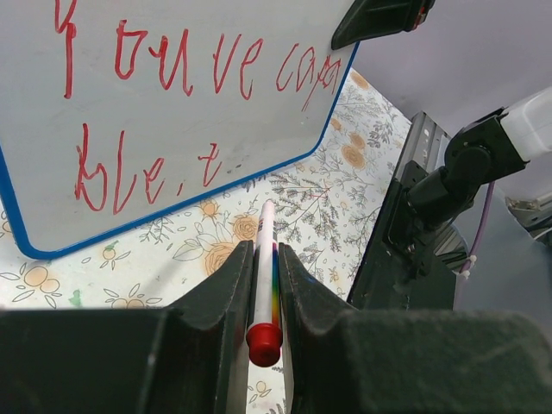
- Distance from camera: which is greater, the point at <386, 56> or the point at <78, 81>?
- Of the two, the point at <386, 56> and the point at <78, 81>, the farther is the point at <386, 56>.
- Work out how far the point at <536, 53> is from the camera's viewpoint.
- In this image, the depth of the point at <536, 53> is roughly 53.8 centimetres.
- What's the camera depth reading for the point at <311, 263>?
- Along the camera's viewing axis, the point at <311, 263> is 31.7 centimetres out.
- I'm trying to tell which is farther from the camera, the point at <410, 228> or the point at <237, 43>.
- Between the point at <410, 228> and the point at <237, 43>, the more distant from the lens is the point at <410, 228>.
